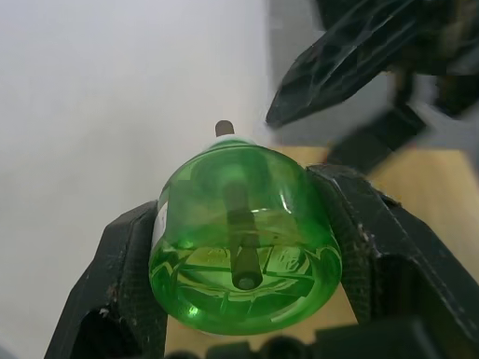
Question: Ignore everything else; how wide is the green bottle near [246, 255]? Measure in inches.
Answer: 1.9 inches

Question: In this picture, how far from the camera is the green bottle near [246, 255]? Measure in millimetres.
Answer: 80 millimetres

